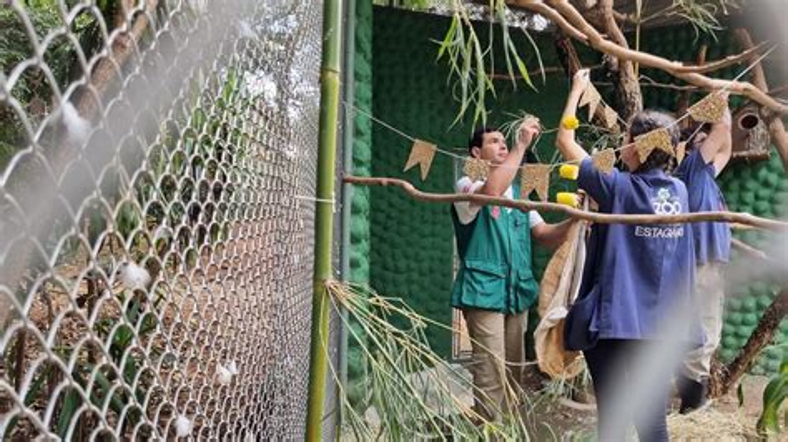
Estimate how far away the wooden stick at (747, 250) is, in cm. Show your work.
Endpoints: (731, 240), (768, 258)
Physical span ≈ 19.2 cm
Span in pixels = sqrt((768 - 731)^2 + (258 - 240)^2) = 41 px
Focal length ≈ 790 px
Depth = focal length * physical span / span in pixels = 790 * 19.2 / 41 = 370.0 cm
